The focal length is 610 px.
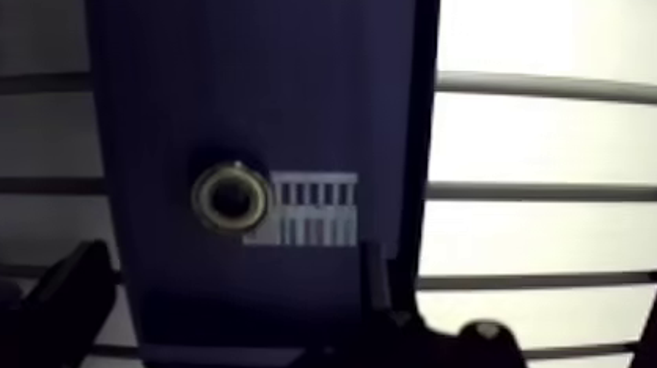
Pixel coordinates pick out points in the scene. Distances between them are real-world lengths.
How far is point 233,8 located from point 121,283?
0.485 feet

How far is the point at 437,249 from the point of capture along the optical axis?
27.5 cm

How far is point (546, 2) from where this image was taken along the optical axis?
225mm

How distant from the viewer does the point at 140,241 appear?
0.871 feet

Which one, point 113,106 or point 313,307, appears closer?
point 113,106

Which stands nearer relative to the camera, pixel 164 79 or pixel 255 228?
pixel 164 79

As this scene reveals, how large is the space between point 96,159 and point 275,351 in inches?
4.73

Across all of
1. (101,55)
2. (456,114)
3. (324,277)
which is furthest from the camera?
(324,277)

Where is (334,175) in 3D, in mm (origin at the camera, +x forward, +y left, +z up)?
(252, -2, 4)

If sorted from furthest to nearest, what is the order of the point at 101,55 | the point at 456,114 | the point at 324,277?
the point at 324,277 → the point at 456,114 → the point at 101,55

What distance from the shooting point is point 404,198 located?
0.255 meters

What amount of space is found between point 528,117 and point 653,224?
9.4 centimetres

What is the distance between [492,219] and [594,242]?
0.057 m

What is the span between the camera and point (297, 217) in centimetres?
26.1

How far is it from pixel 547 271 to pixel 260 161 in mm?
150

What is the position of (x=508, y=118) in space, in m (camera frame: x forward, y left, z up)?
(0.247, -0.076, 0.028)

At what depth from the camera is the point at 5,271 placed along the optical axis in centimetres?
28.5

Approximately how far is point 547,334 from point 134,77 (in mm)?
241

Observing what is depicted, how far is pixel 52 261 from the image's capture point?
10.99 inches

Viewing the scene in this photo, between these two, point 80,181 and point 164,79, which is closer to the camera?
point 164,79

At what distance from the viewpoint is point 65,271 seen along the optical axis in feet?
0.480

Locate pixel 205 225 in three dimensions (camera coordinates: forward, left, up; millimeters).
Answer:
(258, 54, -18)

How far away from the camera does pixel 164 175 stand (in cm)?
25.2
